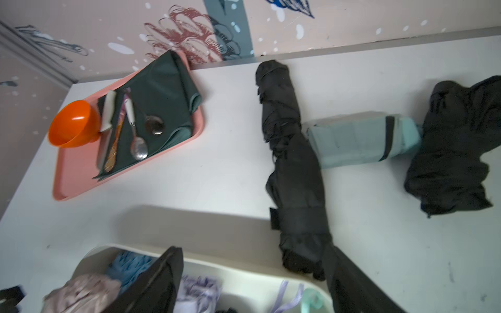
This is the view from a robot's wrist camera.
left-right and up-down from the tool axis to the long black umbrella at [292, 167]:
right by 5.8 centimeters and down by 3.9 centimeters
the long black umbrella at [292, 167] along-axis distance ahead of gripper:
15.5 centimeters
